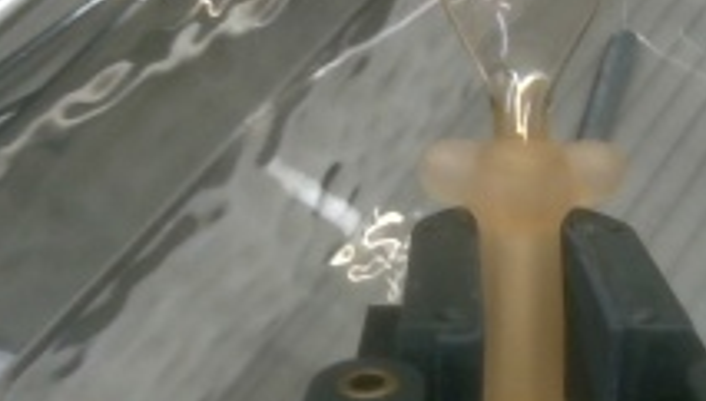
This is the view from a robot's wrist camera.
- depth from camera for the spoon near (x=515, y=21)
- 90mm
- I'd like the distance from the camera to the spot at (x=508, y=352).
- 84mm
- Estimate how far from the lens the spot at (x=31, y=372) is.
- 159mm
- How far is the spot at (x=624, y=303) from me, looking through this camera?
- 70mm
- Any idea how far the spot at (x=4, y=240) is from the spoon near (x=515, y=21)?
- 168mm
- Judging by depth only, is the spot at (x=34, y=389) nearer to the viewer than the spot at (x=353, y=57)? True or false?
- True
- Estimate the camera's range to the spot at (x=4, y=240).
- 209mm
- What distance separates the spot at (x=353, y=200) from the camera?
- 227mm
